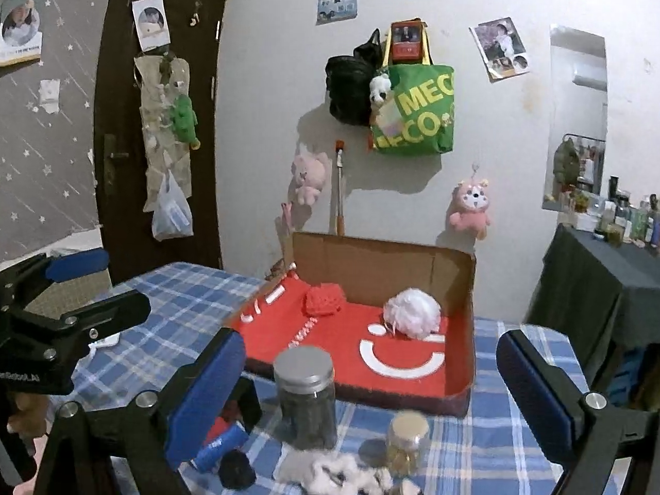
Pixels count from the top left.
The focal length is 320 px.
Input: If you crop this photo a little at a time from the top edge, which of the red knitted ball or the white fluffy scrunchie at x=332, y=475 gets cut off first? Format: JSON
Output: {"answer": "the red knitted ball"}
Input: Would the red knitted ball need a longer hook than the black scrunchie at x=237, y=469 to pull it in to the camera? Format: JSON
Output: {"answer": "yes"}
